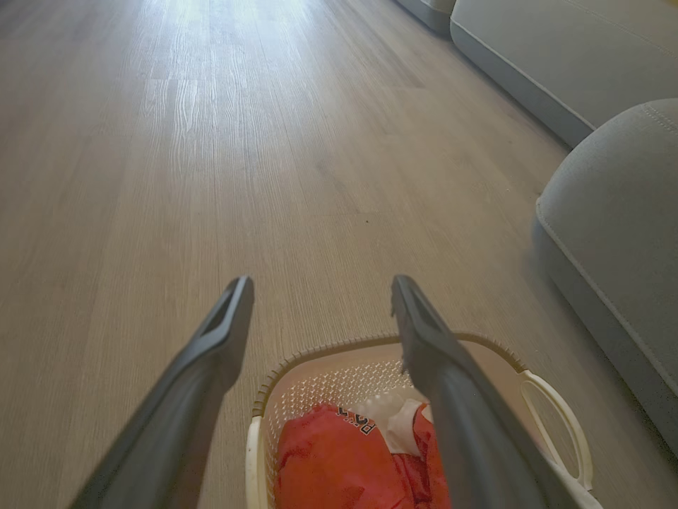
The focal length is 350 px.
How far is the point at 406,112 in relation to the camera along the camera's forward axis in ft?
3.479

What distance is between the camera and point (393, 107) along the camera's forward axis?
1074 millimetres

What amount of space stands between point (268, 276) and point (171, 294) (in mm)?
155

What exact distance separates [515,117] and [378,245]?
0.820 m

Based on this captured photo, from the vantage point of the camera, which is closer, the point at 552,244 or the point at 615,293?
the point at 615,293

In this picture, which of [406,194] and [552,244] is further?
[406,194]

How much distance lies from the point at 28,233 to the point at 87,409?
0.361 meters

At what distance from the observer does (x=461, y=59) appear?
144.0cm

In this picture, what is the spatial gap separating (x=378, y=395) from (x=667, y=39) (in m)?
1.037

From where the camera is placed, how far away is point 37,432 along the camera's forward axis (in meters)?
0.404

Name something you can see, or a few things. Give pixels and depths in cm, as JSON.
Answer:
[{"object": "clothing", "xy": [328, 460], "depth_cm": 35.1}, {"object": "basket", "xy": [307, 358], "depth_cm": 35.7}]

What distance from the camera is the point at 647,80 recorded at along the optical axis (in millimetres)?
781

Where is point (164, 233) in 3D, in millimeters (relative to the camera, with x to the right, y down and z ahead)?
(-323, -38, 627)

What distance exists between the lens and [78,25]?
1.161 metres

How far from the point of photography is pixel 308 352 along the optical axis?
357mm

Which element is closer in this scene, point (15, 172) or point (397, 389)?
point (397, 389)

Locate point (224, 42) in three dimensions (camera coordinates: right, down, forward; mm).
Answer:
(-420, -775, 1224)

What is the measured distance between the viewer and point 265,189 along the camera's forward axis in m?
0.745
